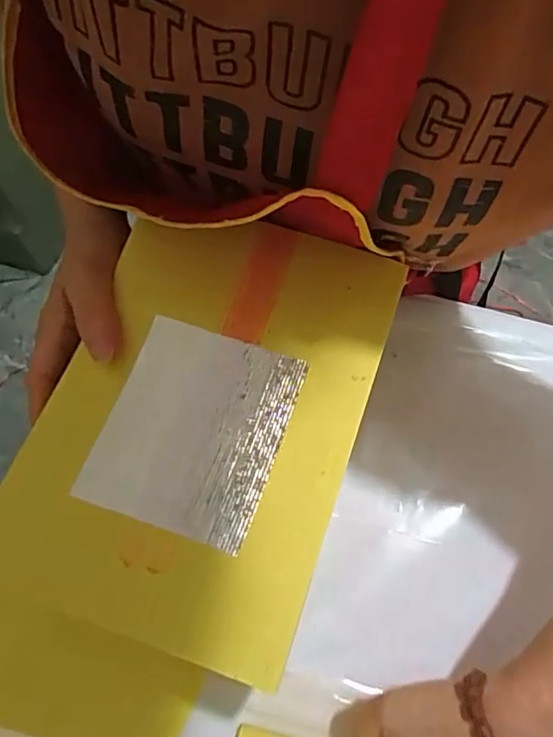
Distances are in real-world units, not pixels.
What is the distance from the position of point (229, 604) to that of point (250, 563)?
0.066 ft

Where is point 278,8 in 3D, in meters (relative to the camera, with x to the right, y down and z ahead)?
(0.002, -0.121, 0.186)

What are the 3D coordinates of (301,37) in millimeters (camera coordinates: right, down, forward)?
(10, -116, 194)

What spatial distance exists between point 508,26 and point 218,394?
8.28 inches

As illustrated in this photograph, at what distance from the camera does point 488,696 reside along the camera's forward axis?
272mm

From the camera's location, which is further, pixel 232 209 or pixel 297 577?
pixel 232 209

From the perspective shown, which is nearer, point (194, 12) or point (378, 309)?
point (194, 12)

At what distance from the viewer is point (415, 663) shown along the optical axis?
1.188 feet

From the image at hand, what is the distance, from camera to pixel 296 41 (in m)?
0.196

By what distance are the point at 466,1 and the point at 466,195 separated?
7.9 centimetres

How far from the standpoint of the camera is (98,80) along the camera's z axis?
0.238 metres

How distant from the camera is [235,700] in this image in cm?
36.1

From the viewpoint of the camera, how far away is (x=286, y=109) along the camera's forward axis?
219 millimetres

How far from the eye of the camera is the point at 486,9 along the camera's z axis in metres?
0.161

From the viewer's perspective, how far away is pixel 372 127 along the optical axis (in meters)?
0.198

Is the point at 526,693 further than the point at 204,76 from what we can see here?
Yes

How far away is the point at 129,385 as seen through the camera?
30.6 centimetres

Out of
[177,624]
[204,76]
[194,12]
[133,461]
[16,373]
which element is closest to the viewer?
[194,12]

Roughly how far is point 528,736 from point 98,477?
0.244 metres

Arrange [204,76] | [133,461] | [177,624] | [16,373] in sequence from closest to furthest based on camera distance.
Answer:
[204,76] → [177,624] → [133,461] → [16,373]

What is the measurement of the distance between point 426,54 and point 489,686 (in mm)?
288

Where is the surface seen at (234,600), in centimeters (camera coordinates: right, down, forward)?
(-1.7, 10.7, 26.1)

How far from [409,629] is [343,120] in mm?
329
